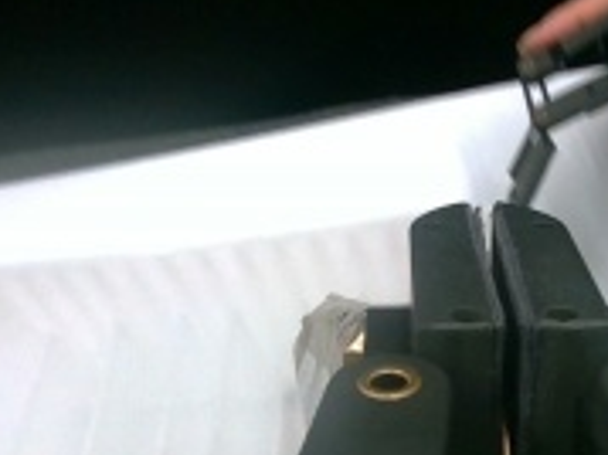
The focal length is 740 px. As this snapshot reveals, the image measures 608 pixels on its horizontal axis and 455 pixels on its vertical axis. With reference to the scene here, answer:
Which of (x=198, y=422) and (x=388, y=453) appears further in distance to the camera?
(x=198, y=422)

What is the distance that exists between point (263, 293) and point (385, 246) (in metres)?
0.056

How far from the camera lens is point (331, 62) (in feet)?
3.300

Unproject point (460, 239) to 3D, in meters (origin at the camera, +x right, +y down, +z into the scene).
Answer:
(0.023, 0.002, 0.105)

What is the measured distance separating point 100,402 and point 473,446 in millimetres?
280

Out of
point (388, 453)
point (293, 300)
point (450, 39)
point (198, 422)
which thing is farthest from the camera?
point (450, 39)

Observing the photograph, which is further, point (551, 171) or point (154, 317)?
point (551, 171)

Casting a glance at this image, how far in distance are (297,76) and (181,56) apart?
6.14 inches

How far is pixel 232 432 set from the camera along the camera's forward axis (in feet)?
1.095

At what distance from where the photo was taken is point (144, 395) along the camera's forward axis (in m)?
0.342

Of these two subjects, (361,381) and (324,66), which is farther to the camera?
(324,66)

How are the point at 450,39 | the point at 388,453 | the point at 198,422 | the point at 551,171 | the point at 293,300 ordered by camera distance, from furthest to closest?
the point at 450,39
the point at 551,171
the point at 198,422
the point at 293,300
the point at 388,453

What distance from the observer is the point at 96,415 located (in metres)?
0.336

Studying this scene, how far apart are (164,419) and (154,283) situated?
74 millimetres

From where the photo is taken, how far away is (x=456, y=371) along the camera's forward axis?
8.2cm

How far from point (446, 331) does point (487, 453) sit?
1.6 centimetres

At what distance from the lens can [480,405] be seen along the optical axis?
0.269 feet

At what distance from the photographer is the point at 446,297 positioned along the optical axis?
0.088m

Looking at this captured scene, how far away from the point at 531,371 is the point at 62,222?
16.94 inches

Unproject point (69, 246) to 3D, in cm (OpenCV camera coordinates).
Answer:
(-13.3, 1.2, 46.0)

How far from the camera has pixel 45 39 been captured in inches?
42.81

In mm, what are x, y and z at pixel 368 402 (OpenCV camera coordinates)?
(6, 17, 72)

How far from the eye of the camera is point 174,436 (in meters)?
0.337
